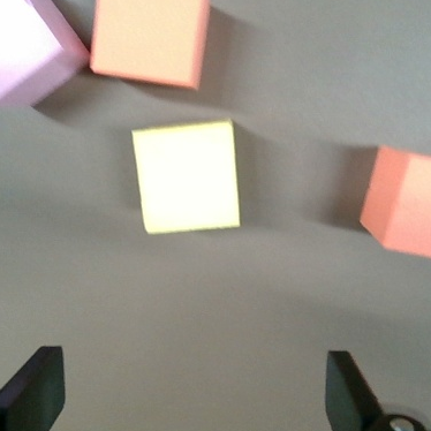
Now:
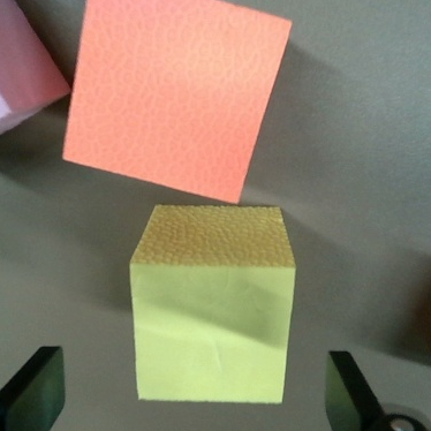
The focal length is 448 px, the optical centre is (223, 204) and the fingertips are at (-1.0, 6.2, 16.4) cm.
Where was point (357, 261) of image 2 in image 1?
[291, 153]
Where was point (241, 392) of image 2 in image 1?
[211, 218]
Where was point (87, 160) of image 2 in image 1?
[107, 67]
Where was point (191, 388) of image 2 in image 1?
[179, 220]
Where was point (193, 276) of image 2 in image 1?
[170, 135]
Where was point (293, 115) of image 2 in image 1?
[231, 56]
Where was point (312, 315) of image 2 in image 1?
[266, 197]
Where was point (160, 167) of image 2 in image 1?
[145, 67]
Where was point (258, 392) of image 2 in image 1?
[222, 216]
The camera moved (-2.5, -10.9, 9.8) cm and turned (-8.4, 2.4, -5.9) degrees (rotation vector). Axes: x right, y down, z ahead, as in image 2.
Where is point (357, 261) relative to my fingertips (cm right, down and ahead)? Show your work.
Same point in image 1: (291, 153)
Lens distortion: small
Corrected for the turn = (291, 153) rotated by (8.4, -2.4, 5.9) degrees = (282, 92)
Shift in y = 92 - 261 = -169 px
Pixels from centre = 92 - 204 = -112 px
Depth = (focal length * move down - pixels from centre * move ahead) / shift = (448 * (-10.9) - (-112) * 9.8) / (-169) = (-4883.2 - (-1097.6)) / (-169) = -3785.6 / (-169) = 22.4 cm
Right of the camera = (x - centre x) * depth / focal length = (357 - 223) * 22.4 / 448 = 6.7 cm
Down from the camera = (y - centre y) * depth / focal length = (261 - 204) * 22.4 / 448 = 2.9 cm
From the fingertips = (right, down, depth) - fingertips = (6.7, 2.9, 22.4) - (-1.0, 6.2, 16.4) = (7.7, -3.3, 6.0) cm
Between the fingers? no
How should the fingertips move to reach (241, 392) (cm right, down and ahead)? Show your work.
Same point in image 1: (211, 218)
Lens distortion: small
Corrected for the turn = (211, 218) rotated by (8.4, -2.4, 5.9) degrees = (194, 150)
Shift in y = 150 - 392 = -242 px
Pixels from centre = 150 - 204 = -54 px
Depth = (focal length * move down - pixels from centre * move ahead) / shift = (448 * (-10.9) - (-54) * 9.8) / (-242) = (-4883.2 - (-529.2)) / (-242) = -4354 / (-242) = 18.0 cm
Right of the camera = (x - centre x) * depth / focal length = (241 - 223) * 18.0 / 448 = 0.7 cm
Down from the camera = (y - centre y) * depth / focal length = (392 - 204) * 18.0 / 448 = 7.6 cm
From the fingertips = (right, down, depth) - fingertips = (0.7, 7.6, 18.0) - (-1.0, 6.2, 16.4) = (1.7, 1.4, 1.6) cm
Between the fingers? maybe
